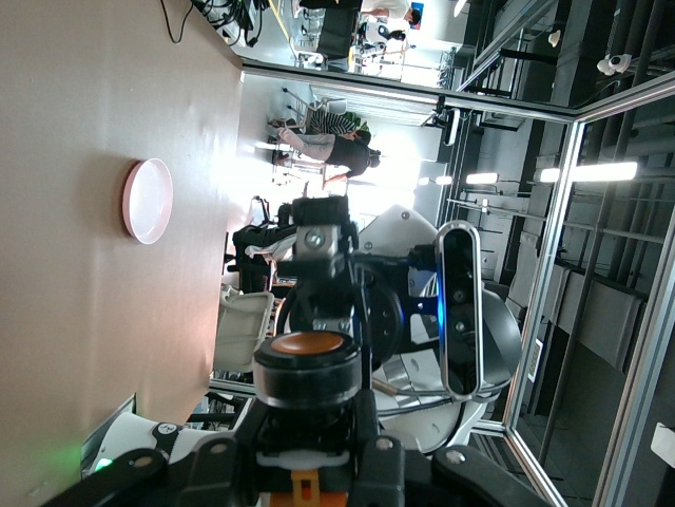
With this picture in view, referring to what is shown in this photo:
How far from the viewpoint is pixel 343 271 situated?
0.677 ft

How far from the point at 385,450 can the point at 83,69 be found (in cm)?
78.1

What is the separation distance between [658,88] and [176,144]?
1168 mm

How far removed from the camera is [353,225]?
0.683ft

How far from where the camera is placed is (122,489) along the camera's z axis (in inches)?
3.86

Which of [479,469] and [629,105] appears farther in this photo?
[629,105]

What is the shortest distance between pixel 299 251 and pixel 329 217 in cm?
2.3

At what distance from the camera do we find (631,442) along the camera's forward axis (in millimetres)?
918

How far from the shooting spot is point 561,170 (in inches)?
50.26

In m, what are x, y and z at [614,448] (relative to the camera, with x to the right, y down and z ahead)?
(0.638, 0.443, 0.944)

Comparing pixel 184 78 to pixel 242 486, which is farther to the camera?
pixel 184 78

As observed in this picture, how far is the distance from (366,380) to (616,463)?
1.060m

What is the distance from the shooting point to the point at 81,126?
2.208 feet

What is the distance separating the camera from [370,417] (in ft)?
0.448

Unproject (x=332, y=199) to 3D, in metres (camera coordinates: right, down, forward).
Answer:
(-0.004, -0.029, 0.202)

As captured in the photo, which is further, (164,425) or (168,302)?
(168,302)

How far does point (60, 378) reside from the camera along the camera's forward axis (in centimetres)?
72.4
